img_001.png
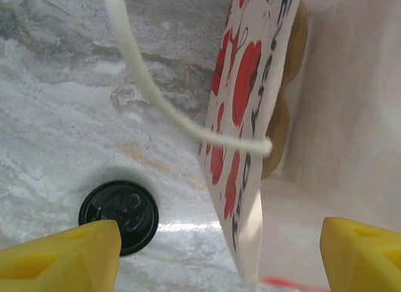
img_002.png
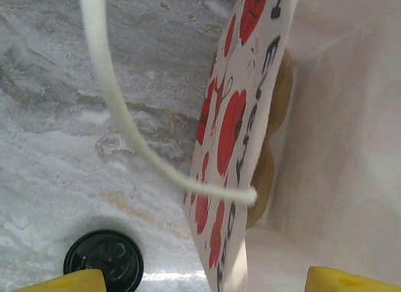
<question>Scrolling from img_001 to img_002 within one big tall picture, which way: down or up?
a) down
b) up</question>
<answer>b</answer>
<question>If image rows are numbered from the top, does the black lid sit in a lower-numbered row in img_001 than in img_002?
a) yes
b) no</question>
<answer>a</answer>
